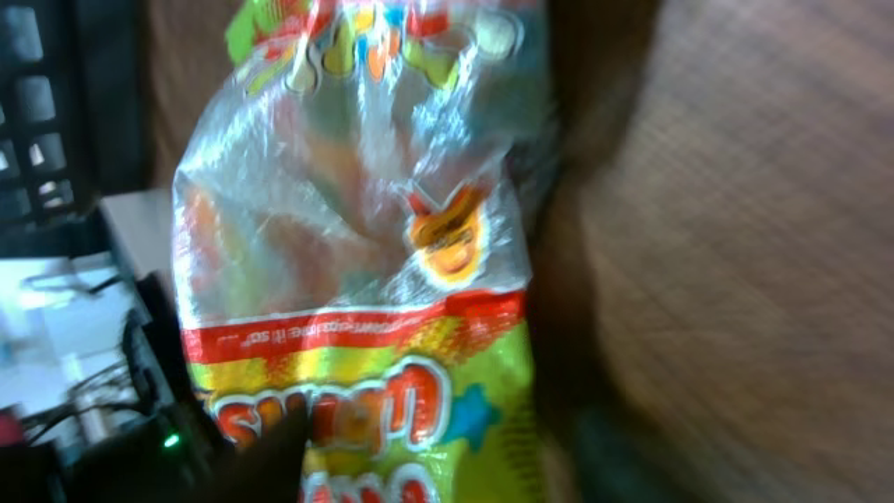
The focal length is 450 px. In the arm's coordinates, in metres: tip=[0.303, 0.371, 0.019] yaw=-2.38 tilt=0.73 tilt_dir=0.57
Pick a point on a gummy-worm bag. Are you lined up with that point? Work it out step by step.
Gummy-worm bag: pixel (352, 273)
Going straight down, the gripper lands at: (441, 416)
Gap right in the picture ≈ -0.030 m
Gap up in the picture ≈ 0.024 m
Picture right, in the arm's axes = (cos(yaw), sin(yaw)) = (cos(-2.38), sin(-2.38)) = (-0.724, -0.690)
Picture up, in the arm's axes = (-sin(yaw), cos(yaw)) = (0.690, -0.724)
Move = gap right × picture right + gap up × picture up = -0.030 × (-0.724, -0.690) + 0.024 × (0.690, -0.724) = (0.038, 0.003) m
Target = tip + move = (0.303, 0.371) + (0.038, 0.003) = (0.341, 0.374) m
Length of the move = √(0.038² + 0.003²) = 0.038 m
Lined up (within 0.02 m)? 0.038 ≥ 0.02, so no
